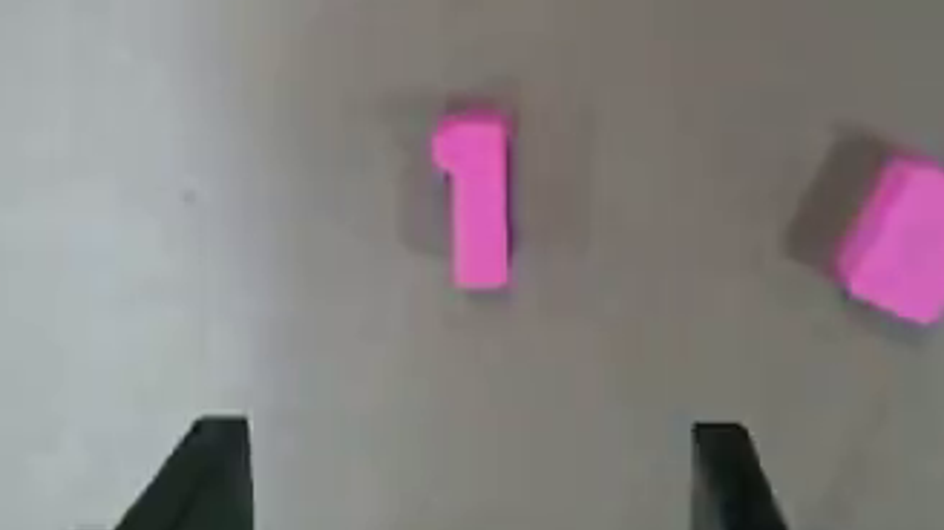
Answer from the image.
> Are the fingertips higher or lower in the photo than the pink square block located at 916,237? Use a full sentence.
In the photo, the fingertips appear lower than the pink square block located at 916,237.
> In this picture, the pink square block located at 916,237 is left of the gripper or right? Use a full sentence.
To reach the pink square block located at 916,237, the hand has to go right.
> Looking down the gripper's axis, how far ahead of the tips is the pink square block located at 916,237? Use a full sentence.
The approach-axis offset between the TCP and the pink square block located at 916,237 is 3.6 inches.
